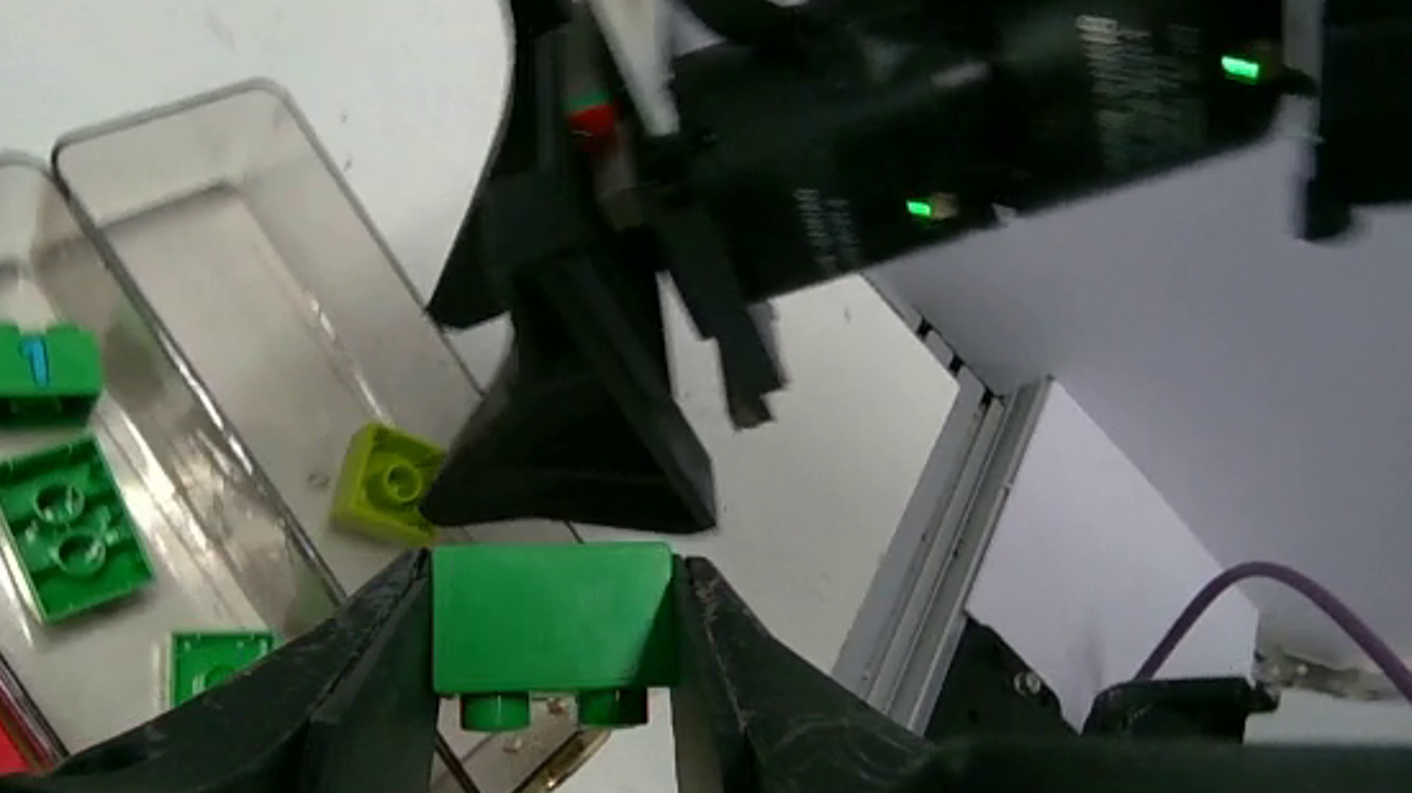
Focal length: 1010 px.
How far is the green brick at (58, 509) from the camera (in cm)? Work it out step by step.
True span ≈ 4.9 cm
Edges: (36, 455), (99, 607)
Span in pixels = √((99 − 36)² + (607 − 455)²) = 165 px
Depth = focal length × true span / span in pixels = 1010 × 4.9 / 165 = 30.0 cm
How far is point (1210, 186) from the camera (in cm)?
49.5
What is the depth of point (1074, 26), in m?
0.178
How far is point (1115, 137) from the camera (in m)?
0.186
